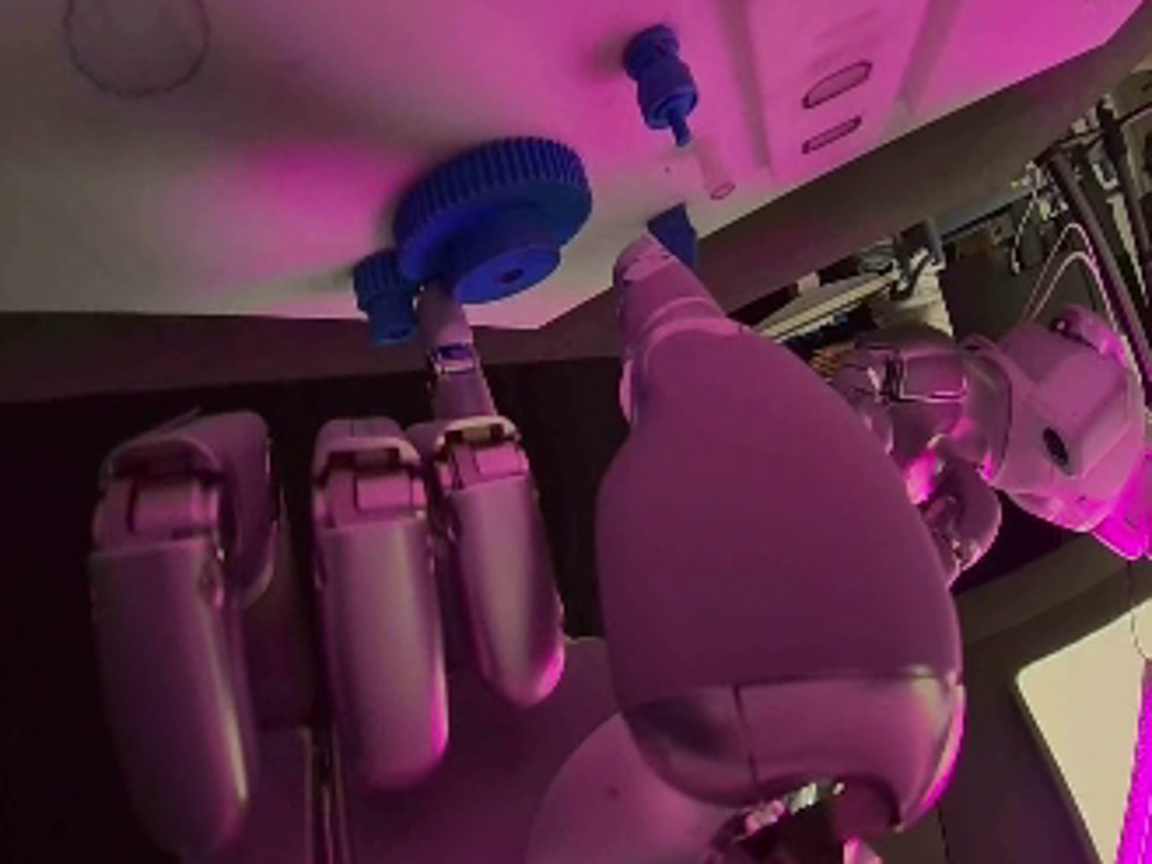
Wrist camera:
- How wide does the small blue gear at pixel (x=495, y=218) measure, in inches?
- Best guess: 2.1 in.
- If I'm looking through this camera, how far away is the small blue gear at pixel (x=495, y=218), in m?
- It's about 0.122 m away.
